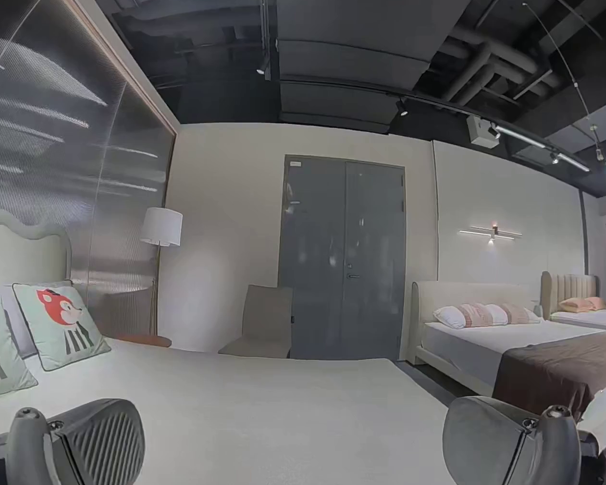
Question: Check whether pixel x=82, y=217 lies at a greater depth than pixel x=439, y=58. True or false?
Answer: false

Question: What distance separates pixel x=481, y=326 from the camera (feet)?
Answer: 7.6 feet

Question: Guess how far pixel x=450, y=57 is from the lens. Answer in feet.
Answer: 8.7 feet

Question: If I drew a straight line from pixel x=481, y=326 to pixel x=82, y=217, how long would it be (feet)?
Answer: 11.9 feet

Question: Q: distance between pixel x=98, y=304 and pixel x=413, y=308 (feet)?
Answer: 10.2 feet

